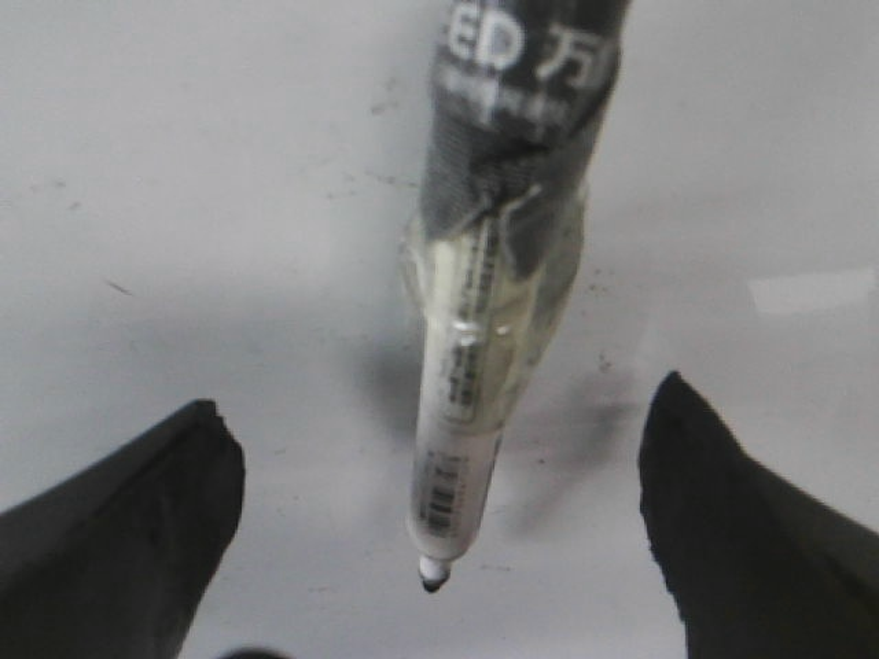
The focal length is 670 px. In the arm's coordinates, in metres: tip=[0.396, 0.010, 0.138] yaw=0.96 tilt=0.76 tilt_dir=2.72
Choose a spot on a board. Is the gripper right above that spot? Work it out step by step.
Board: at (208, 177)
Spot straight below the gripper: (439, 494)
Offset right in the image ≈ -0.034 m
Offset up in the image ≈ 0.047 m
Image right, in the arm's axes = (cos(yaw), sin(yaw)) = (cos(0.96), sin(0.96)) = (0.574, 0.819)
Image up, in the arm's axes = (-sin(yaw), cos(yaw)) = (-0.819, 0.574)
Move = offset right · image right + offset up · image up = -0.034 · (0.574, 0.819) + 0.047 · (-0.819, 0.574) = (-0.058, -0.001) m
Goal = tip + move = (0.396, 0.010) + (-0.058, -0.001) = (0.338, 0.009) m
Length of the move = √((-0.058)² + (-0.001)²) = 0.058 m
Lined up (within 0.02 m)? 0.058 ≥ 0.02, so no
